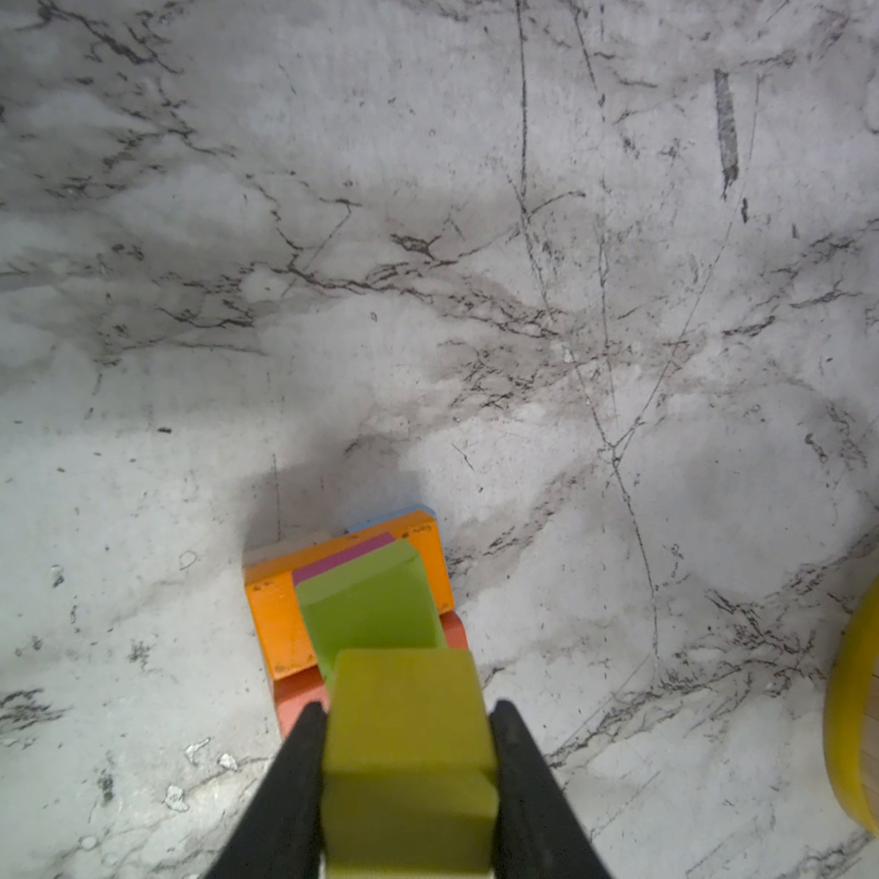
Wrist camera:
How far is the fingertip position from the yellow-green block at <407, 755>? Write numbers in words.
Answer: One centimetre.
